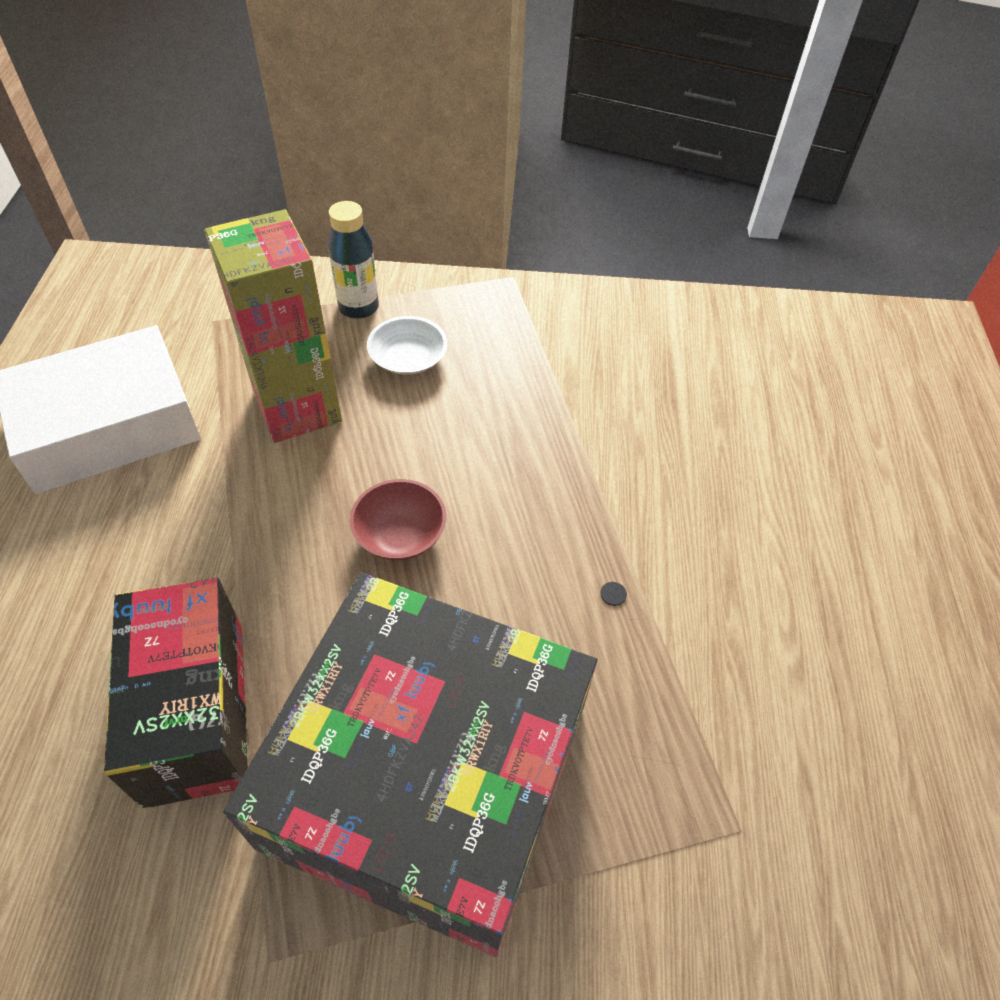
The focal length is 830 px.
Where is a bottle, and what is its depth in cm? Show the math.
Location: (352, 261)
Opposite edges: (343, 201), (360, 317)
Span in the image = sqrt((360 - 343)^2 + (317 - 201)^2) = 117 px
Physical span: about 11.5 cm
Distance = focal length * physical span / span in the image = 830 * 11.5 / 117 = 81.6 cm
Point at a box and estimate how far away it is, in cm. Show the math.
Location: (417, 760)
Opposite edges: (356, 895), (460, 609)
Span in the image = sqrt((460 - 356)^2 + (895 - 609)^2) = 304 px
Physical span: about 18.5 cm
Distance = focal length * physical span / span in the image = 830 * 18.5 / 304 = 50.5 cm
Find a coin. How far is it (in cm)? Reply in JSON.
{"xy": [613, 593], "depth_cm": 66.6}
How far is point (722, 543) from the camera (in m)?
0.70
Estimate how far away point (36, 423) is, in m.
0.69
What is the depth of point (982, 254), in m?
2.24
